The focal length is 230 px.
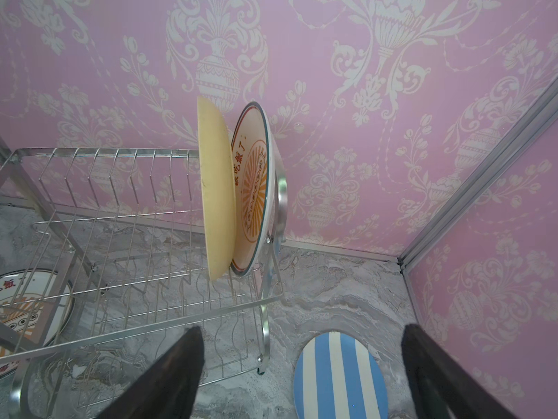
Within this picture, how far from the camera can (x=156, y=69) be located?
1.454 feet

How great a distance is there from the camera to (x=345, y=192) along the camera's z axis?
59.7 centimetres

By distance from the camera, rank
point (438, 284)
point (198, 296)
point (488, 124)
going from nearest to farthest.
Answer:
point (488, 124), point (198, 296), point (438, 284)

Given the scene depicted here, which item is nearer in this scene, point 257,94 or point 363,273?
point 257,94

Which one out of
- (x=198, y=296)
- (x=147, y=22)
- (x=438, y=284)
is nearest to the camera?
(x=147, y=22)

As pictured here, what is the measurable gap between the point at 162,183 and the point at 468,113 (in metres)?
0.712

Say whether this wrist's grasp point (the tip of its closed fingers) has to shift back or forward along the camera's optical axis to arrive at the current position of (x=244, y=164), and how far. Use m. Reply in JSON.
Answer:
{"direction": "forward", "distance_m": 0.264}

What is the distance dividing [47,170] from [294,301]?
0.688 meters

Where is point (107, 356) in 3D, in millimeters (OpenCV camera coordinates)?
(-322, 260, 482)

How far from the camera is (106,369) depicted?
469 mm

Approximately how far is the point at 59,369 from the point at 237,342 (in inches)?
12.13

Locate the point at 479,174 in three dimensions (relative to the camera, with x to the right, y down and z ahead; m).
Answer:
(0.471, -0.077, 0.506)

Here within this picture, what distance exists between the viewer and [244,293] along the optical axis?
1.972ft

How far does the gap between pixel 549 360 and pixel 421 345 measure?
1.747 feet

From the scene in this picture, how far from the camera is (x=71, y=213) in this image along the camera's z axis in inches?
27.11

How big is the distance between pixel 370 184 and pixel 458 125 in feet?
0.697

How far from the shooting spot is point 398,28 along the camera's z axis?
0.357 meters

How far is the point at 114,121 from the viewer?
525 millimetres

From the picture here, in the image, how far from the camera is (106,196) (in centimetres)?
68.0

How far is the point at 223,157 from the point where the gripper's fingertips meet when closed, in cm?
15.7

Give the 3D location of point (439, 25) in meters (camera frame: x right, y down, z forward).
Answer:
(0.257, -0.274, 0.346)

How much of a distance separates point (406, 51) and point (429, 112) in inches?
4.95

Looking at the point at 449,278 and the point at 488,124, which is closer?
the point at 488,124

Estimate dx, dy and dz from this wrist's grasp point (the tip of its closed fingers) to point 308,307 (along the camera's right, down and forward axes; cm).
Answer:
(6.8, 18.3, 50.3)

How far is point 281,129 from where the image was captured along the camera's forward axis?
1.632 ft

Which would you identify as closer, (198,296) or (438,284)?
(198,296)

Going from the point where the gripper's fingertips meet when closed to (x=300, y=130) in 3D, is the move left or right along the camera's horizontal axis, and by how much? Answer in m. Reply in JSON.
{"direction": "right", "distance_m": 0.037}
